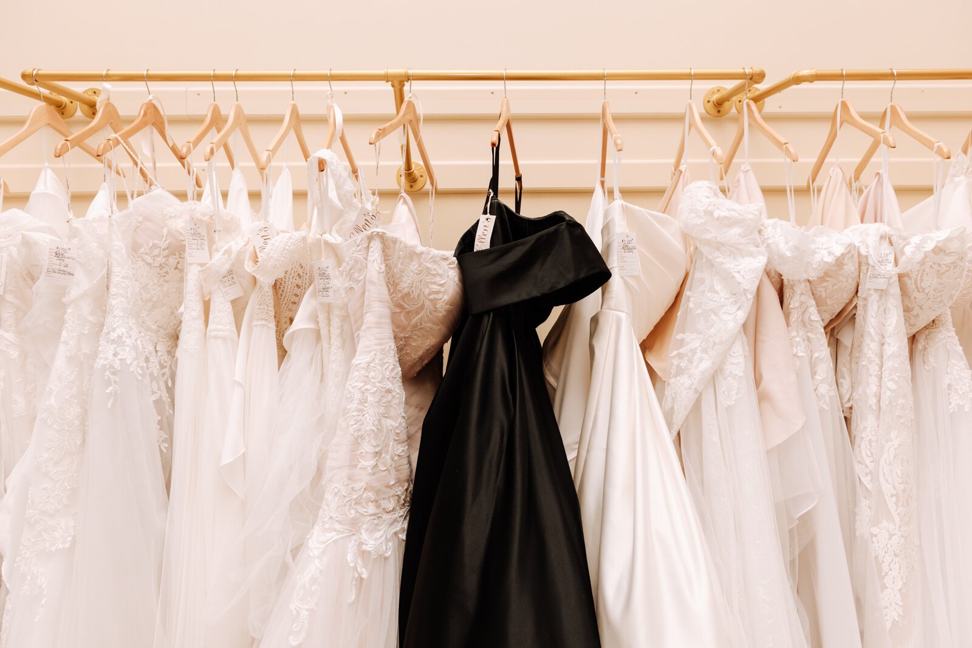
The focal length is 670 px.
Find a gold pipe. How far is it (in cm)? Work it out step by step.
Pixel: (393, 74)
Edge pixels: (27, 79), (761, 74)
Apparent span = √((761 - 27)² + (79 - 74)²) = 734 px
Physical span ≈ 173.0 cm
Depth = focal length × physical span / apparent span = 670 × 173.0 / 734 = 157.9 cm
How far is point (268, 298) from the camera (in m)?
1.374
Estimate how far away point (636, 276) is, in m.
1.371
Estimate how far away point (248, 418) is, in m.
1.316
